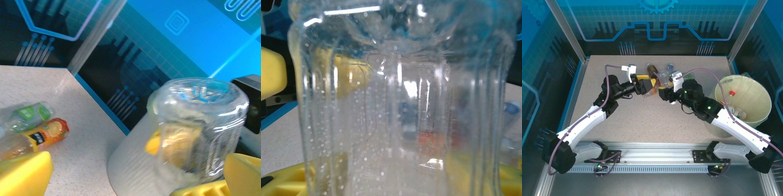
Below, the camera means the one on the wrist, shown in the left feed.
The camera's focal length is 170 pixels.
**Quick one: depth of the orange-labelled bottle at 39,138?**
About 15.7 in

**Estimate depth: the green-labelled bottle at 26,116.**
About 16.7 in

**distance the green-labelled bottle at 26,116 and the orange-labelled bottle at 39,138**
About 2.8 in

**Next, the distance between the spot at pixel 67,64 and the spot at pixel 29,103.**
About 14.4 in

**Which object has the greater depth, the spot at pixel 145,181 or the spot at pixel 260,174?**
The spot at pixel 145,181

**Tell me how far into the scene the spot at pixel 21,47 sits, measured from the camera.**
About 23.5 in

**Would the spot at pixel 67,64 be farther from the viewpoint than the spot at pixel 16,89?**
Yes

**Find the distance between the spot at pixel 86,147 and the camera.**
About 21.6 in

